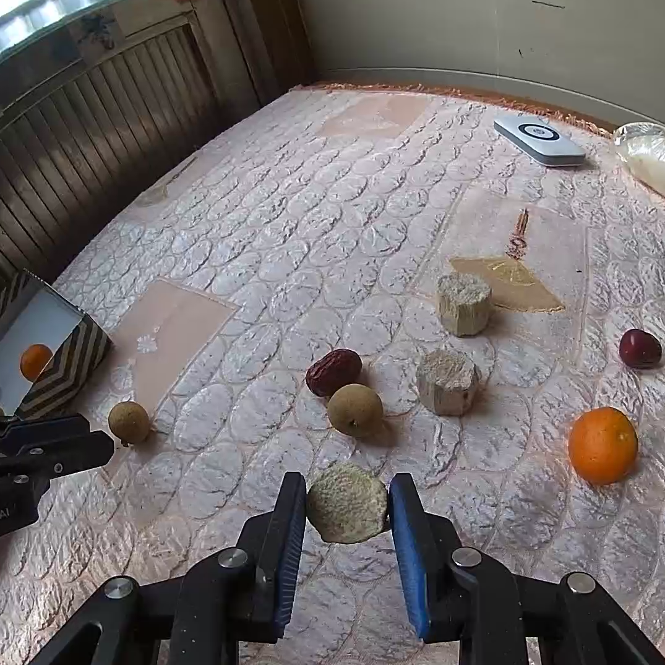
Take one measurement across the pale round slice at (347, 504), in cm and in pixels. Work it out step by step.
Real size ≈ 2.5 cm
Edges: (347, 463), (347, 543)
Size in pixels = 543 - 463 = 80 px
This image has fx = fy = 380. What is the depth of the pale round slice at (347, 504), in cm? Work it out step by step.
Distance from the camera = focal length × real size / size in pixels = 380 × 2.5 / 80 = 11.9 cm
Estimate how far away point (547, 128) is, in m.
0.278
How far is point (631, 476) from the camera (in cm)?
14.1
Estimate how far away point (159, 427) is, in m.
0.203
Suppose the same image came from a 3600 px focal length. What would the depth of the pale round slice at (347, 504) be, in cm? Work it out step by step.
Distance from the camera = focal length × real size / size in pixels = 3600 × 2.5 / 80 = 112.5 cm
